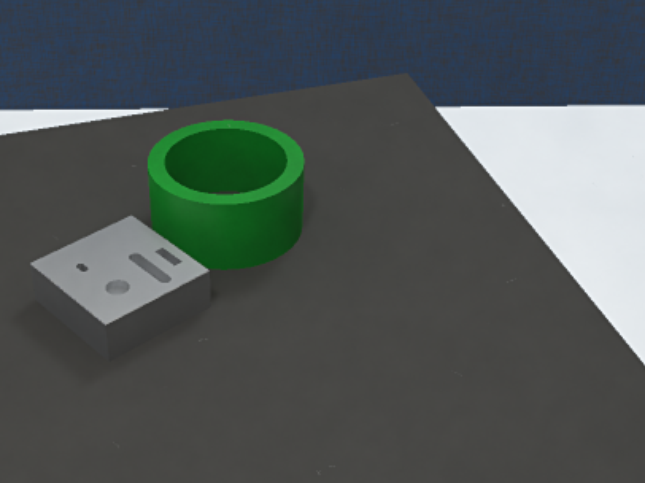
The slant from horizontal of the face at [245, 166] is 90 degrees.
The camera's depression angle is 36 degrees.
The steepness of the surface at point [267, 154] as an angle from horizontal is 90 degrees.
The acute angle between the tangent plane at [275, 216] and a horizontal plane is 90 degrees.
